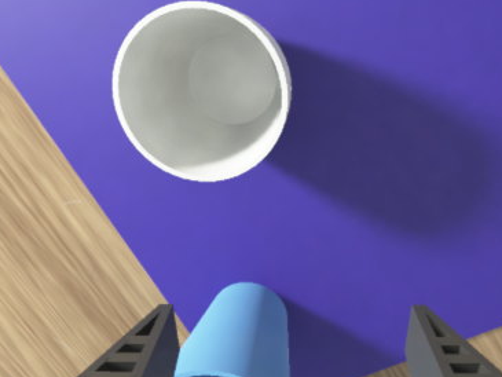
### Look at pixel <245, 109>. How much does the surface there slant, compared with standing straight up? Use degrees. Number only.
90

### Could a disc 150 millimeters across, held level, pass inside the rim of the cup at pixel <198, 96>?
nope

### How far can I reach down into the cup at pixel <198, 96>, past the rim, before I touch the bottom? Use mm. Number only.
72

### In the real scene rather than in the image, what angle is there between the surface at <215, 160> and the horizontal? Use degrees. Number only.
86

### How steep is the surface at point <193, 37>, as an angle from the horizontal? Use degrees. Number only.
72

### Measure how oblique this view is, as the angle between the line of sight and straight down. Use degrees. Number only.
23

